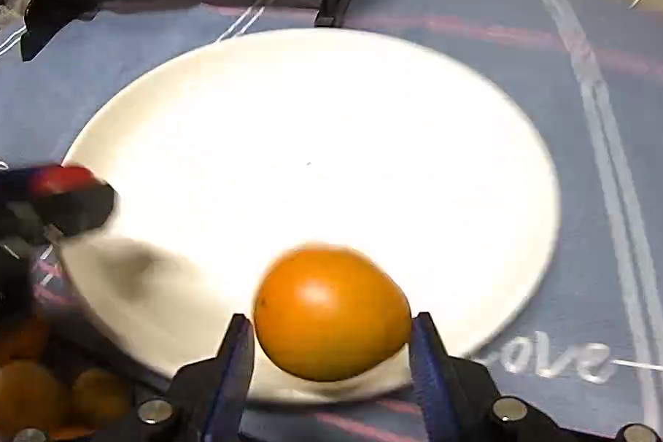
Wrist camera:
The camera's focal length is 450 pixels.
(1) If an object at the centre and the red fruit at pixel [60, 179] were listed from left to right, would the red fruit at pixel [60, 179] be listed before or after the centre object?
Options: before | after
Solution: before
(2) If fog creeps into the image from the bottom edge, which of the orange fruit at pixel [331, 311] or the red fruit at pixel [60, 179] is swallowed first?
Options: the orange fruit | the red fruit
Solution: the orange fruit
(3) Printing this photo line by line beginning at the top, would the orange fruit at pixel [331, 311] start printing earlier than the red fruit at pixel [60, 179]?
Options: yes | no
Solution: no
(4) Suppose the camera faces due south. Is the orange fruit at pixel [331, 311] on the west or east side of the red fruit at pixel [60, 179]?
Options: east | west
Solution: west
